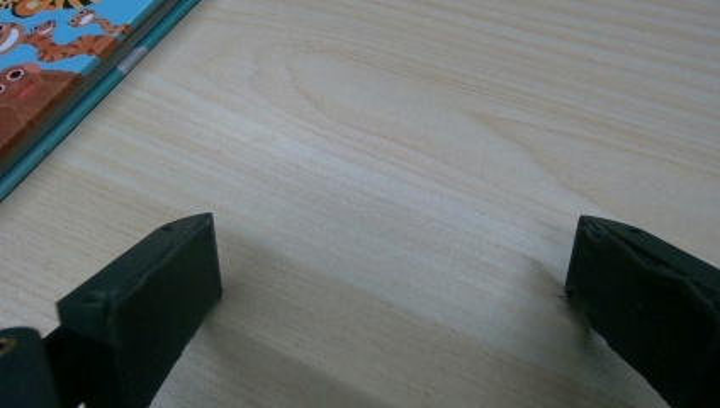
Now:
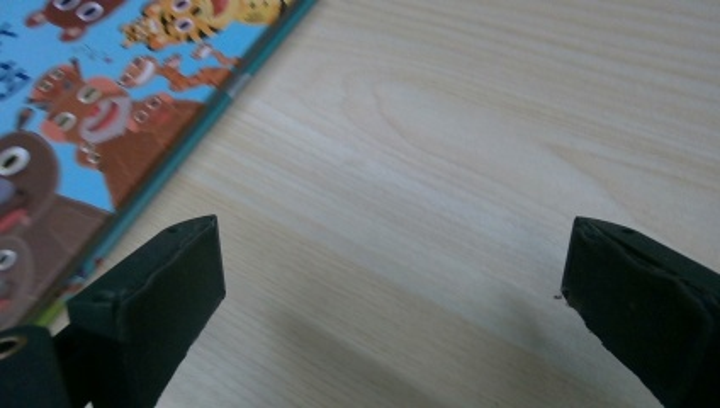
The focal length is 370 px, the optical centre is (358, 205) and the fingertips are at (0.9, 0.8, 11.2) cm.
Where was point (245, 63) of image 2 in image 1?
[137, 32]
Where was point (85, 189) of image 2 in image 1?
out of view
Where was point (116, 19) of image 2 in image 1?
out of view
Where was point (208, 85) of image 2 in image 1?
[87, 55]
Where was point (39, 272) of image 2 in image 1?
out of view
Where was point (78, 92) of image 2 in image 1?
out of view
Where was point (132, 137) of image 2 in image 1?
out of view
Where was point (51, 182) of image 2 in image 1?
out of view
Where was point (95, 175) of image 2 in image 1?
out of view
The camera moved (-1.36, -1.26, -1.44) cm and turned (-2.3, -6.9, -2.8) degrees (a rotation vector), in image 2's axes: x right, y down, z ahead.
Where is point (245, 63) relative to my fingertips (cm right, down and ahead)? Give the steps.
Match in image 1: (137, 32)
Lens distortion: small
With the camera's turn undone = (137, 32) rotated by (2.3, 6.9, 2.8) degrees = (199, 15)
Disparity in y = 15 - 63 = -48 px
Pixels from centre = 15 - 205 = -190 px
Depth = (focal length * move down - pixels from centre * move ahead) / disparity = (370 * (-1.26) - (-190) * (-1.44)) / (-48) = (-466.2 - 273.6) / (-48) = -739.8 / (-48) = 15.4 cm
Right of the camera = (x - centre x) * depth / focal length = (245 - 358) * 15.4 / 370 = -4.7 cm
Down from the camera = (y - centre y) * depth / focal length = (63 - 205) * 15.4 / 370 = -5.9 cm
Offset = (right, down, depth) - fingertips = (-4.7, -5.9, 15.4) - (0.9, 0.8, 11.2) = (-5.6, -6.7, 4.2) cm
Is that point where the fingertips would close? no
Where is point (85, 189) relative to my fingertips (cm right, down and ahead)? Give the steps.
Match in image 1: out of view, so can't triangulate
Depth ≈ 13.1 cm
Right of the camera = (x - centre x) * depth / focal length = (85 - 358) * 13.1 / 370 = -9.7 cm
Down from the camera = (y - centre y) * depth / focal length = (189 - 205) * 13.1 / 370 = -0.6 cm
Offset = (right, down, depth) - fingertips = (-9.7, -0.6, 13.1) - (0.9, 0.8, 11.2) = (-10.6, -1.4, 1.9) cm
Is that point where the fingertips would close? no
